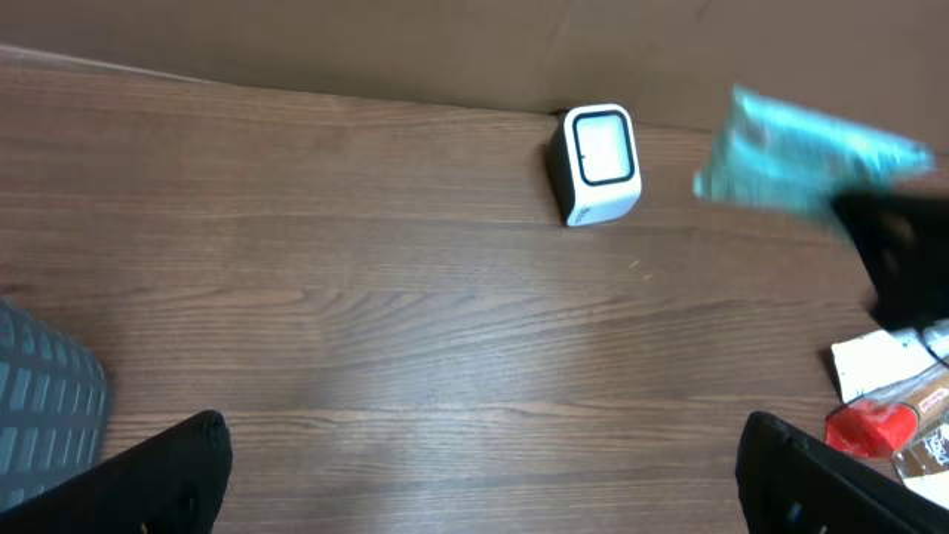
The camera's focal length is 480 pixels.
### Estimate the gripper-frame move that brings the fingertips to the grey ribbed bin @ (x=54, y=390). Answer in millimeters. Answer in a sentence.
In the end effector's own frame, reaching the grey ribbed bin @ (x=54, y=390) takes a move of 303 mm to the left, 156 mm down and 196 mm forward.

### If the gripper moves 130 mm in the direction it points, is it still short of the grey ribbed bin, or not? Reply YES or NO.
YES

